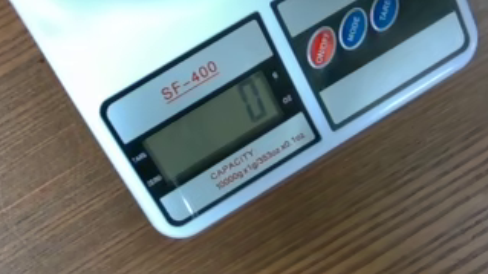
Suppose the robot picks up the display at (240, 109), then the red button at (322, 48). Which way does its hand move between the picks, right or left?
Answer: right
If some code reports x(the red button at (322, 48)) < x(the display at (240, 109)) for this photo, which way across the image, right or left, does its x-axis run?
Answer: left
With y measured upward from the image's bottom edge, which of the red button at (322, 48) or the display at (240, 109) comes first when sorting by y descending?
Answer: the red button
